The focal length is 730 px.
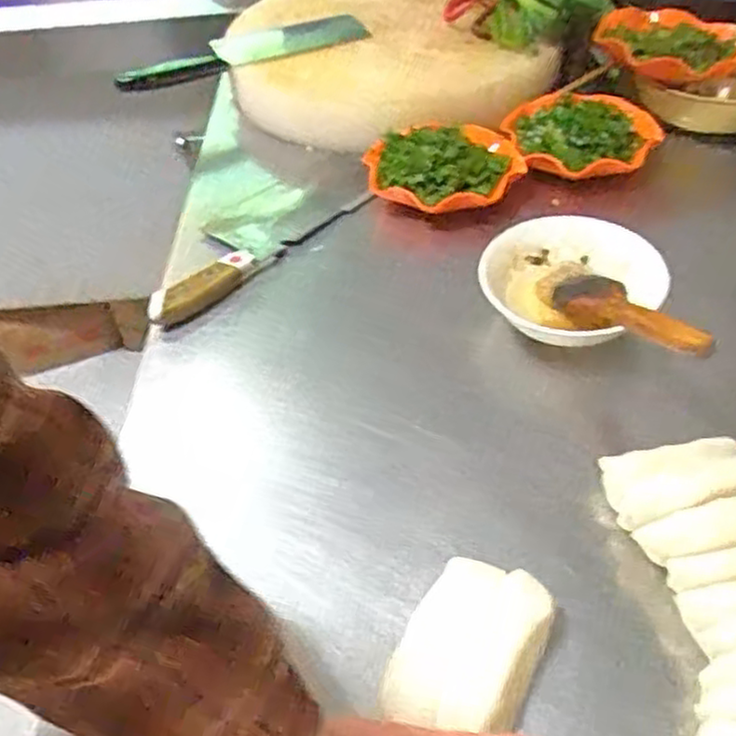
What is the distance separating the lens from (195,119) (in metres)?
1.31

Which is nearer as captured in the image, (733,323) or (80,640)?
(80,640)

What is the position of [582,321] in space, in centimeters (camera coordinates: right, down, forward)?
(16.6, -3.6, 56.9)

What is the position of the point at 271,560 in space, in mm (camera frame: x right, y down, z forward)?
(-62, 125, 474)

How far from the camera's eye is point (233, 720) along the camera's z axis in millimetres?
309

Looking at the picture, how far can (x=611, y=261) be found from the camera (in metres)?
0.63

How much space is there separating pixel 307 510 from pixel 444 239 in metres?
0.33

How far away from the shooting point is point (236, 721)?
0.31m

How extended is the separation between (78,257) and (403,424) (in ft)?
4.09

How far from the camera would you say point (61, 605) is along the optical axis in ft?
0.94

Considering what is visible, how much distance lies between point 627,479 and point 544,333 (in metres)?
0.13

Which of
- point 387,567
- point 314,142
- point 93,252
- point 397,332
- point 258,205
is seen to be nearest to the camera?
point 387,567

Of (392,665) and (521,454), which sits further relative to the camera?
(521,454)

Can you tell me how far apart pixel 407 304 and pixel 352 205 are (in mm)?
164

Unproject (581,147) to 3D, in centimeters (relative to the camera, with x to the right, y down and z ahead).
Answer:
(22.2, -22.9, 76.7)

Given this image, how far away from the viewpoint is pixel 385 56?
925 mm

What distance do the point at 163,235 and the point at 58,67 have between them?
1.145 feet

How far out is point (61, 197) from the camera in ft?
4.95

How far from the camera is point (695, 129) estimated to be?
795mm

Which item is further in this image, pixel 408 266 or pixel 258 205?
pixel 258 205

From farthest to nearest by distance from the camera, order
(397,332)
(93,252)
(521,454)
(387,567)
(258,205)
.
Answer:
(93,252) > (258,205) > (397,332) > (521,454) > (387,567)

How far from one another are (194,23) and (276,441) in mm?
959

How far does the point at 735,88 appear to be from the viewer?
763 mm
